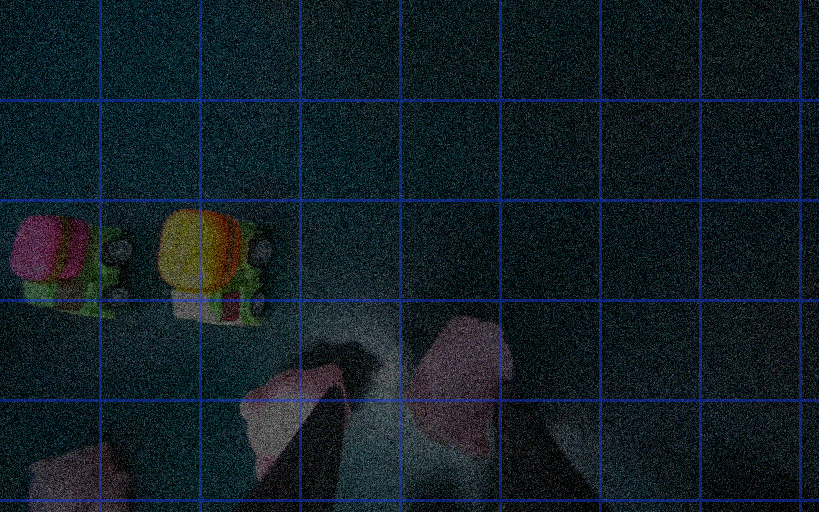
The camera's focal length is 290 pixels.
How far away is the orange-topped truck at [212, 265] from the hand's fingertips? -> 89 millimeters
